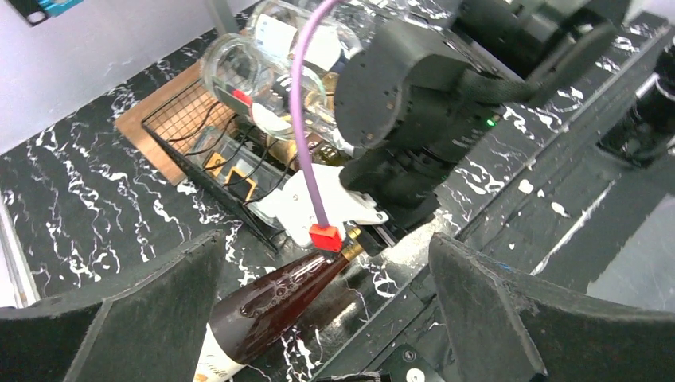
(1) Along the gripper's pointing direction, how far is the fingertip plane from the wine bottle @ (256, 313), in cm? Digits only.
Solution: 5.0
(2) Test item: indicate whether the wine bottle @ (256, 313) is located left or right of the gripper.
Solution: left
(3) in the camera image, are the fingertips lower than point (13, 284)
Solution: no
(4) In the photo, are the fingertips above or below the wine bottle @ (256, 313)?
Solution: above
